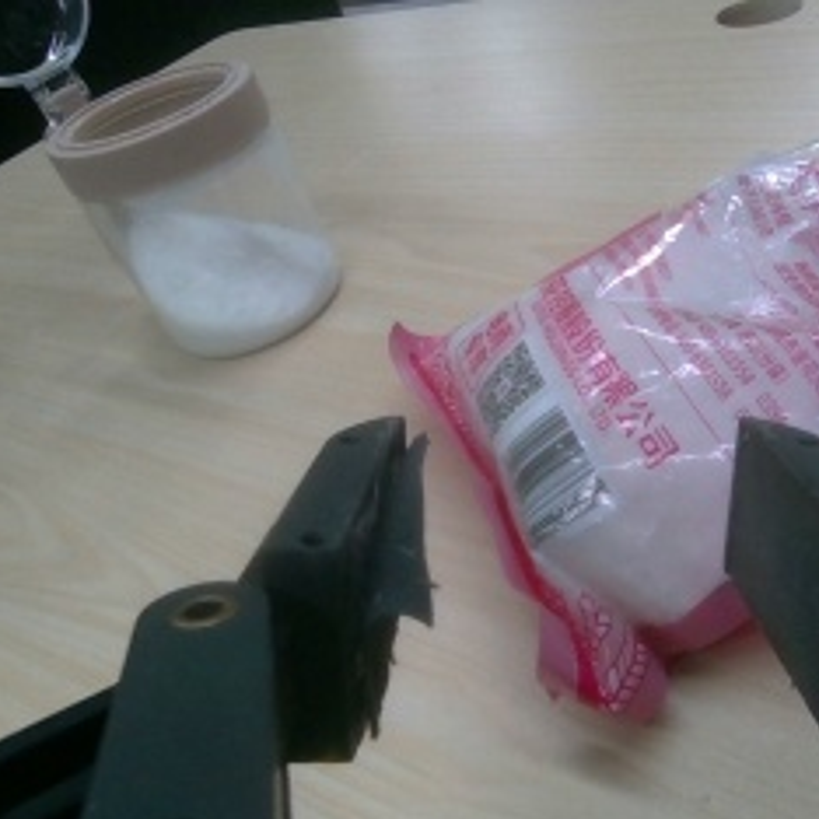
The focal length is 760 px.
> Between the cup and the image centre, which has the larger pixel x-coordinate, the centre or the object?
the centre
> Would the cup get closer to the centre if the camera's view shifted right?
no
